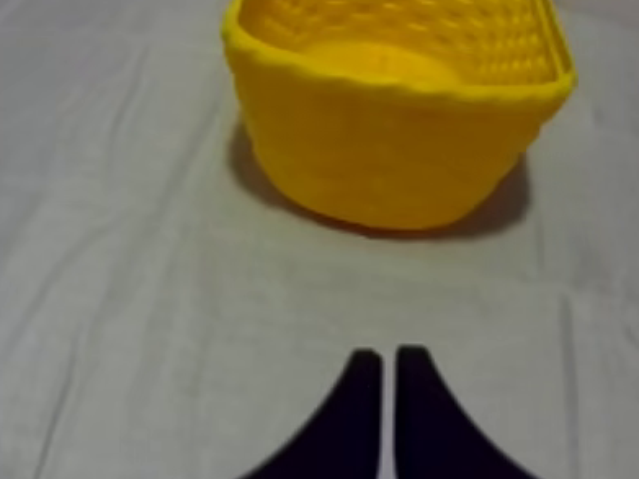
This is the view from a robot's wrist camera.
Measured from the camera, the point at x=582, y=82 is 458 mm away.
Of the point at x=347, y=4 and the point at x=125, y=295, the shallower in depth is the point at x=125, y=295.
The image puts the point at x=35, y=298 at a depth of 293 mm.
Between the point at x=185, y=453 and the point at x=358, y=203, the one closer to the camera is the point at x=185, y=453.
